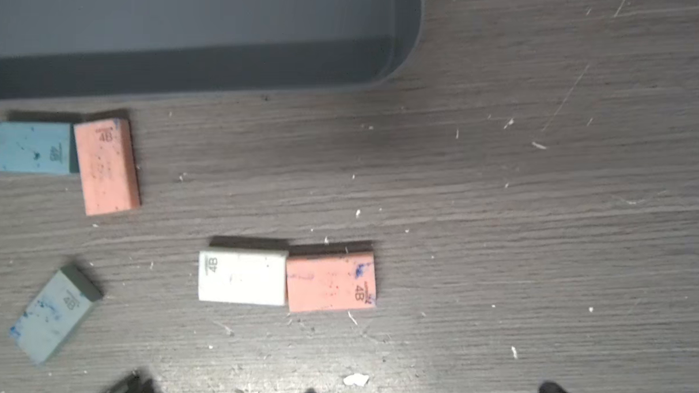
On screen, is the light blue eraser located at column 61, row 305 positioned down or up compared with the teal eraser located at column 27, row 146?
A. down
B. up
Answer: A
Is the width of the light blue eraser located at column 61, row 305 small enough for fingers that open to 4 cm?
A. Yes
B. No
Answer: A
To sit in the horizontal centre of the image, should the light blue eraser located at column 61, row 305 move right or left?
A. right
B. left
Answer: A
